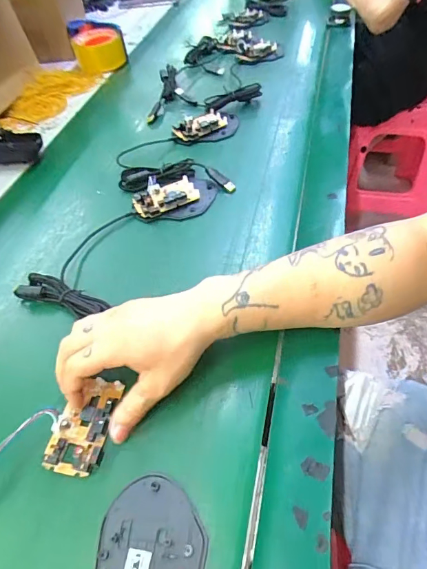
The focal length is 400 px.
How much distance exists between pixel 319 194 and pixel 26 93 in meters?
0.624

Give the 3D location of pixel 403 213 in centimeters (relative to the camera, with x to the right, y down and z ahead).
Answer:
(69.9, -26.0, 147.2)

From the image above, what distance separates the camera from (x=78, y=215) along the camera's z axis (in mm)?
525

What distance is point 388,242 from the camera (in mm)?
345

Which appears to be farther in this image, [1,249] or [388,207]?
[388,207]

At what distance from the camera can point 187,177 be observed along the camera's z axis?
1.761 ft

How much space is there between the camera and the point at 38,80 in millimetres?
778

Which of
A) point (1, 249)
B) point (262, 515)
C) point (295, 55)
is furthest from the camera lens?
point (295, 55)

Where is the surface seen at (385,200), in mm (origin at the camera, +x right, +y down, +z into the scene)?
(612, -300, 1422)

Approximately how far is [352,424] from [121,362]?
0.306 m

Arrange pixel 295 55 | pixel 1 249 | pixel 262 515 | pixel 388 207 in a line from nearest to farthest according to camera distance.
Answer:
pixel 262 515
pixel 1 249
pixel 295 55
pixel 388 207

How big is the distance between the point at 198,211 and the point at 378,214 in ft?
3.783

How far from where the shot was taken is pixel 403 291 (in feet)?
1.116

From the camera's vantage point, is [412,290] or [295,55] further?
[295,55]

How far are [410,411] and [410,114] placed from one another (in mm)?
1028

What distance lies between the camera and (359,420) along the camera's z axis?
0.475m

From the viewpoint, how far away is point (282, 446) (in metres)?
0.313

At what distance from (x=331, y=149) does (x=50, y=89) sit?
56.6cm

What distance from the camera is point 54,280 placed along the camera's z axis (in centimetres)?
43.5

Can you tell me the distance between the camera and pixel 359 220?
1466 mm

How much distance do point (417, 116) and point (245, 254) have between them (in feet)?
3.420

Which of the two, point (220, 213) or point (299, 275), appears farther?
point (220, 213)

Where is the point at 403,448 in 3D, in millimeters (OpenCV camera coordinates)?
(207, 179, 435)
